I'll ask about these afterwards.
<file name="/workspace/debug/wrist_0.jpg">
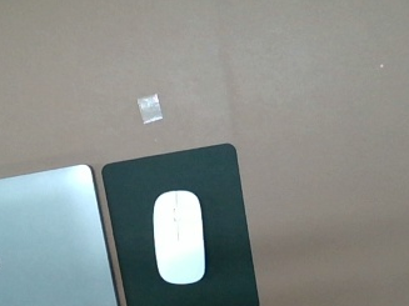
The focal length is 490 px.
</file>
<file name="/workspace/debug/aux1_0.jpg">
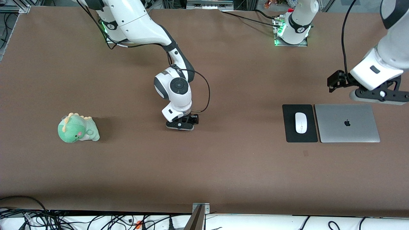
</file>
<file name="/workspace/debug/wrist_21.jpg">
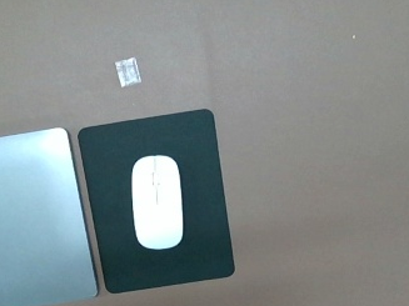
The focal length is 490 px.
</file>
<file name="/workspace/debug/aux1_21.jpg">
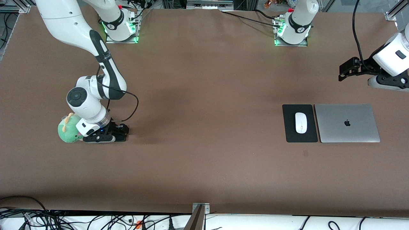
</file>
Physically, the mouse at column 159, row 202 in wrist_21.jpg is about 11.1 cm in length.
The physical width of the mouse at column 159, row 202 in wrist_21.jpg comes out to 6.0 cm.
